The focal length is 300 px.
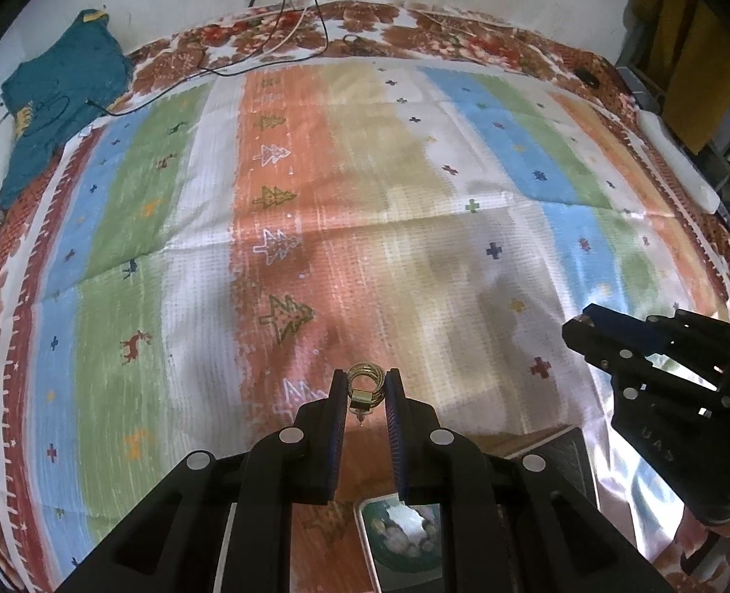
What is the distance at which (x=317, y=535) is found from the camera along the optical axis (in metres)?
0.149

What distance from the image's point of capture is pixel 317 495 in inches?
2.44

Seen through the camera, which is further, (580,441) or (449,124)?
(449,124)

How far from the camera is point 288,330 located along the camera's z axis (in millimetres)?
216

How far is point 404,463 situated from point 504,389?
17.4cm

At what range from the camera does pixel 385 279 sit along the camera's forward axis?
0.244 m

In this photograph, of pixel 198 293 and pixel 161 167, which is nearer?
pixel 198 293

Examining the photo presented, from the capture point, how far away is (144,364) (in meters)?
0.190

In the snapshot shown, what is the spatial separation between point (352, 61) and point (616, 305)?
572 millimetres

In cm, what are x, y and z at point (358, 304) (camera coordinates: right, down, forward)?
(-0.5, 0.6, 23.2)

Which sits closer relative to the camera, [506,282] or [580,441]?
[580,441]

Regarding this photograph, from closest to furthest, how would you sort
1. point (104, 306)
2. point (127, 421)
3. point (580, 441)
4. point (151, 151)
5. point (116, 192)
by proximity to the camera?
1. point (580, 441)
2. point (127, 421)
3. point (104, 306)
4. point (116, 192)
5. point (151, 151)

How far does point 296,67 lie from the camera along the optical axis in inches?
16.24

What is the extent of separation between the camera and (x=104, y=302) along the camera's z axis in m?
0.207

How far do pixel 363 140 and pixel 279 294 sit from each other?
0.701 ft

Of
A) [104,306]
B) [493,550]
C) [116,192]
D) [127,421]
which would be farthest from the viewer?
[116,192]

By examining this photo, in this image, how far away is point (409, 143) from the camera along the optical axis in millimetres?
325

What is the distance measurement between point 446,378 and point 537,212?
0.215m

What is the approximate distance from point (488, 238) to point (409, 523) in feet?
0.818

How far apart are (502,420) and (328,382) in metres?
0.135

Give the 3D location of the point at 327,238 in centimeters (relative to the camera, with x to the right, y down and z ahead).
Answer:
(-3.2, -5.0, 25.5)

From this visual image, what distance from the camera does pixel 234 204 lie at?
26.6cm

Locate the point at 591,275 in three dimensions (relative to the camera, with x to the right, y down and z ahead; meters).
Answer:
(0.250, -0.026, 0.266)
